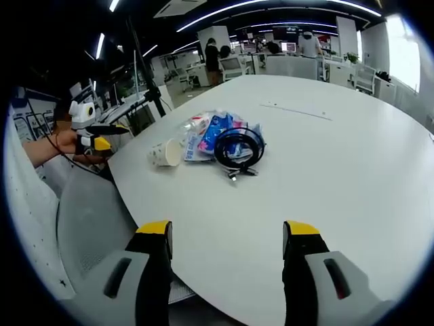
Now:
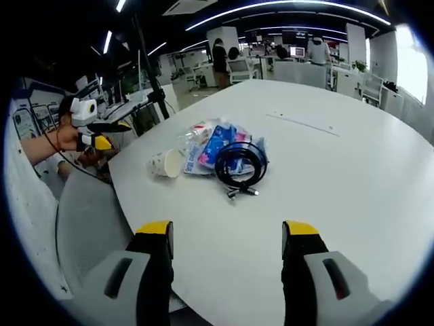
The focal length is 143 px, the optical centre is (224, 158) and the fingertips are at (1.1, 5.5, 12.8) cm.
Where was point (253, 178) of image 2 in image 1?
[252, 159]
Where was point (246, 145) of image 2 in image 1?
[243, 131]
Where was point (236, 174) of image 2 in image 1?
[235, 158]
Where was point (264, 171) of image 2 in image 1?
[262, 152]
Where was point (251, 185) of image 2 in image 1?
[250, 166]
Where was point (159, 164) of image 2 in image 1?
[160, 154]
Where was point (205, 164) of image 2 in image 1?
[205, 151]
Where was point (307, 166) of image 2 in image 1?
[303, 148]
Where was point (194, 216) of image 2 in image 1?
[197, 201]
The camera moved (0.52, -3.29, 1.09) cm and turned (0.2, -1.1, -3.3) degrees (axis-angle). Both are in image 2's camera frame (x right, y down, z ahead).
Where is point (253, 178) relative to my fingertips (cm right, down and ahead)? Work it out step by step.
Same point in image 1: (252, 159)
Lens distortion: small
Without the rotation = (252, 159) rotated by (-0.2, 1.1, 3.3) degrees = (255, 161)
Disparity in y = 161 - 178 = -17 px
Pixels from centre = 161 - 158 = 3 px
Depth = (focal length * move down - pixels from centre * move ahead) / disparity = (143 * (-3.29) - 3 * 1.09) / (-17) = (-470.47 - 3.27) / (-17) = -473.74 / (-17) = 27.9 cm
Right of the camera ≈ 5.8 cm
Down from the camera ≈ 3.9 cm
Offset = (right, down, depth) - fingertips = (5.8, 3.9, 27.9) - (1.1, 5.5, 12.8) = (4.7, -1.6, 15.1) cm
Between the fingers? no
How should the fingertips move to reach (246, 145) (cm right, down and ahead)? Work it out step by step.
Same point in image 1: (243, 131)
Lens distortion: too large to triangulate
Estimated depth ≈ 33.3 cm
Right of the camera ≈ 5.3 cm
Down from the camera ≈ -3.0 cm
Offset = (right, down, depth) - fingertips = (5.3, -3.0, 33.3) - (1.1, 5.5, 12.8) = (4.2, -8.5, 20.5) cm
Between the fingers? no
